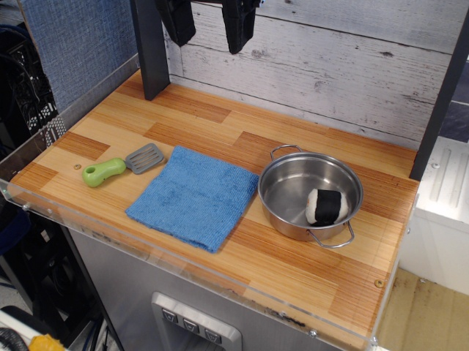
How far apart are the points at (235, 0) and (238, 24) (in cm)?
1.9
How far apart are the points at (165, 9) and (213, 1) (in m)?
0.043
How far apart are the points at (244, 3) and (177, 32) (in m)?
0.071
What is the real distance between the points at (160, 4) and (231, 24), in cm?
6.4
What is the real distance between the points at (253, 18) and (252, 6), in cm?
2.5
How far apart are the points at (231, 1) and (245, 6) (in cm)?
1.4
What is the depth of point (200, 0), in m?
0.352
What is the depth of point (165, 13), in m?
0.366
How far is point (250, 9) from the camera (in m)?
0.353
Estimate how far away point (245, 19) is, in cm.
36.1
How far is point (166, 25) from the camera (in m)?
0.376
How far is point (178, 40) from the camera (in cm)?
38.3
